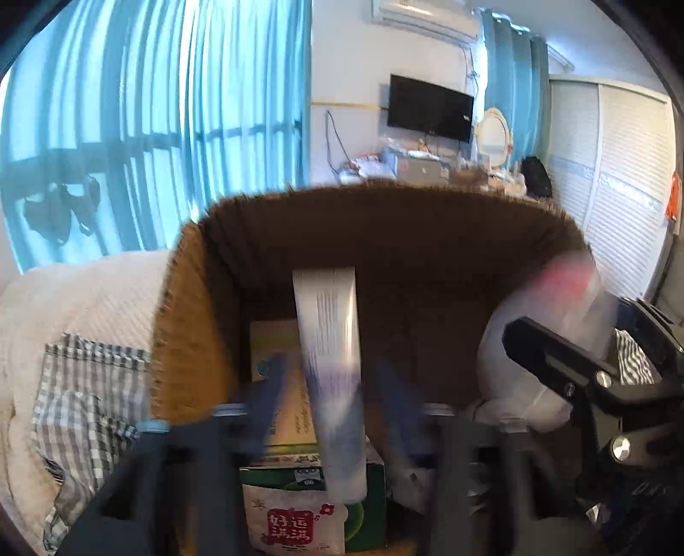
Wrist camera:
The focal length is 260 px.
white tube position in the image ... (329, 342)
